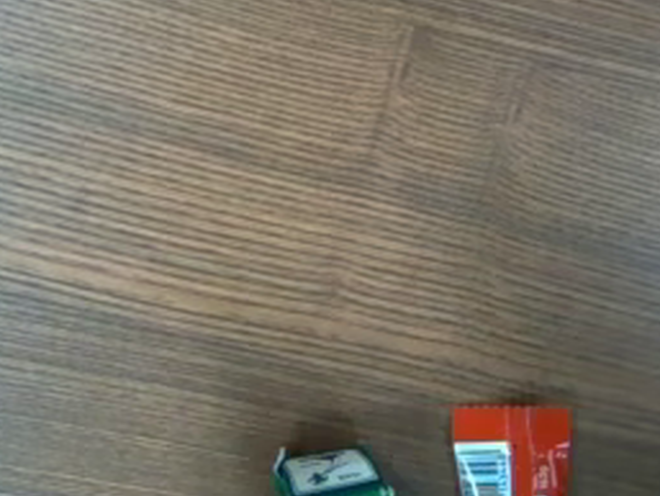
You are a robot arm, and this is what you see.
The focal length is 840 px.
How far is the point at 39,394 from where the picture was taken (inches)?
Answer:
It's 9.2 inches away.
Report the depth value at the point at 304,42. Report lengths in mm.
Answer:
Approximately 233 millimeters.
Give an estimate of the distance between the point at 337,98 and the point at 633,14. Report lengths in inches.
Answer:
It's about 3.6 inches.
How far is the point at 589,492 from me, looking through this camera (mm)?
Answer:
About 271 millimeters from the camera.
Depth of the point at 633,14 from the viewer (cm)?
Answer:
It's roughly 25.1 centimeters from the lens.
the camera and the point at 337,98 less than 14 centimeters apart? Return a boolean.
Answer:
false
